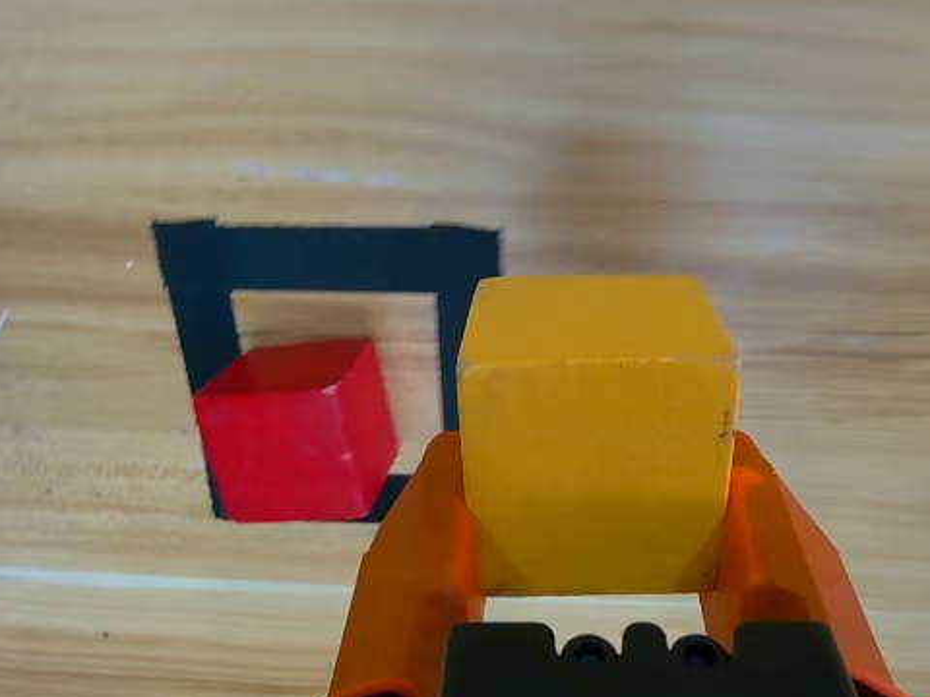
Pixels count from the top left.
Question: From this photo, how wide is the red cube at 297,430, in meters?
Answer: 0.054 meters

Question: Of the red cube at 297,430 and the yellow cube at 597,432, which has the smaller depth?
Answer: The yellow cube

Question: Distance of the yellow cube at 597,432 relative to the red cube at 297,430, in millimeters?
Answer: 117 millimeters

